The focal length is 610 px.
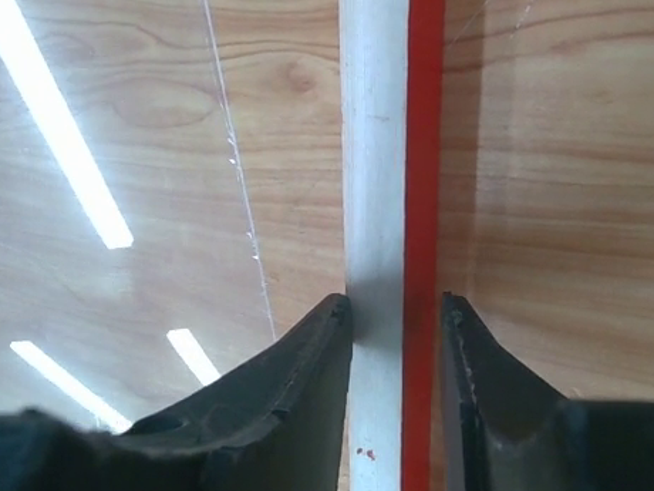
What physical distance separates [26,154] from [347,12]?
16.4 cm

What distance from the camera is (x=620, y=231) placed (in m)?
0.13

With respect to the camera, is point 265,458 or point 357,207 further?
point 357,207

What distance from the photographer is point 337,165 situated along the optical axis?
6.45 inches

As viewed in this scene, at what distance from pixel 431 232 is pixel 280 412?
0.240 ft

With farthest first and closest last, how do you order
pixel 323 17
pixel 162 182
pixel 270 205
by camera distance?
pixel 162 182 → pixel 270 205 → pixel 323 17

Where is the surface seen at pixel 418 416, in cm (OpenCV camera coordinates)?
(2.4, 4.4, 15.5)

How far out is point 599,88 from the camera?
0.12m

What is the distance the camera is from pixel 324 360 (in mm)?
108

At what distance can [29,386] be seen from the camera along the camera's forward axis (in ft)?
0.98

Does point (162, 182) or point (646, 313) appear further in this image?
point (162, 182)

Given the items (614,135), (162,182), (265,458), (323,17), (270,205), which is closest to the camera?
(265,458)

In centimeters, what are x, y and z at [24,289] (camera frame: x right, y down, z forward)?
(-12.5, 1.8, 27.4)

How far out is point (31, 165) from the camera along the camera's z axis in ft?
0.80

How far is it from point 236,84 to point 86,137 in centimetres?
7.3

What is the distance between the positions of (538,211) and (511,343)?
0.04 m

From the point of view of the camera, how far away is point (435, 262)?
155mm

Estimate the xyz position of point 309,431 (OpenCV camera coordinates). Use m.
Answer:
(-0.002, 0.029, 0.096)

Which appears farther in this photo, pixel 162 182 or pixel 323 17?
pixel 162 182

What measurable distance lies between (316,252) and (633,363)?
3.52 inches

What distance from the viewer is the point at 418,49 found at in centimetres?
12.6

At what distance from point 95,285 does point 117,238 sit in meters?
0.03

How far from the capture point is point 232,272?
20.0 centimetres
